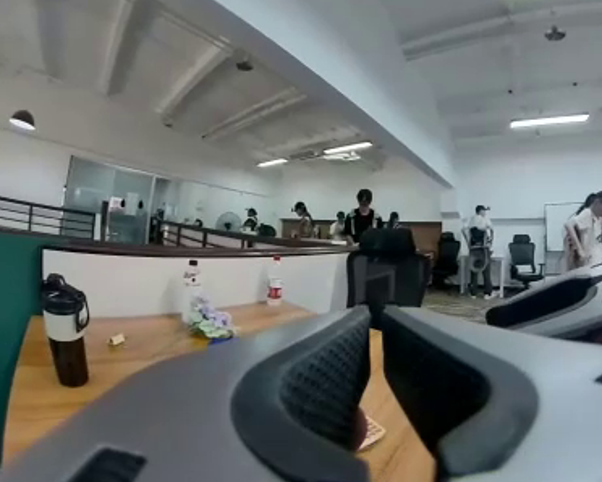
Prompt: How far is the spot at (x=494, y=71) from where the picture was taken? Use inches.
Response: 84.3

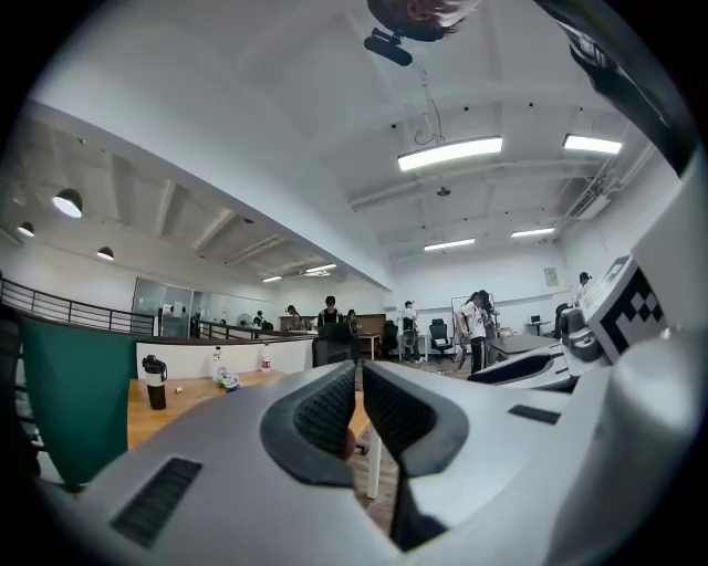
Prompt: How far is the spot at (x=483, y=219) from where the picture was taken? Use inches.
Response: 137.3

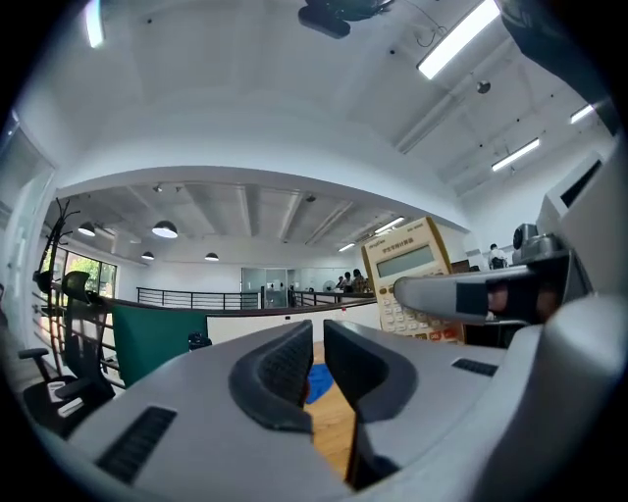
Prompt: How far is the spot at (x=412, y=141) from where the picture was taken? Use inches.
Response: 77.9

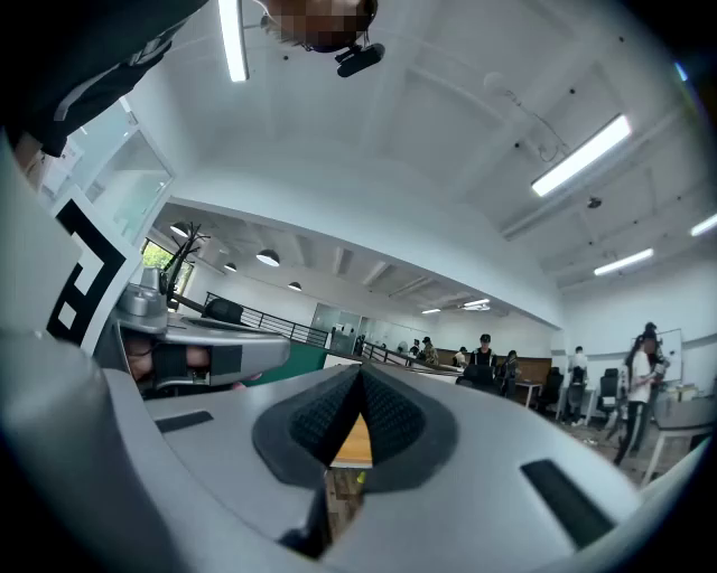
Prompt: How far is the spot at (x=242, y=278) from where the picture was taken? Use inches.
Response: 220.7

